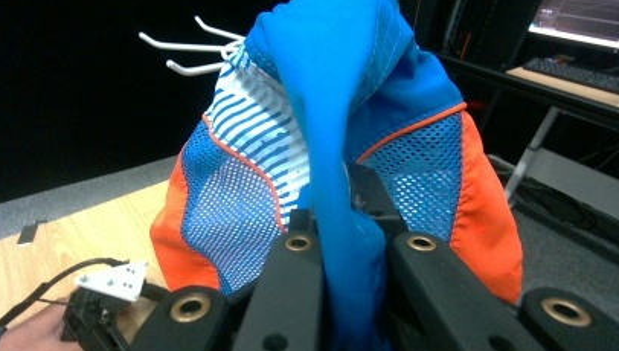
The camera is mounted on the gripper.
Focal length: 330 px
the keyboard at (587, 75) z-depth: 1247 mm
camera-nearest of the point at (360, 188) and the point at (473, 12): the point at (360, 188)
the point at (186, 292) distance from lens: 61 mm
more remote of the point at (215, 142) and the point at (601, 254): the point at (601, 254)
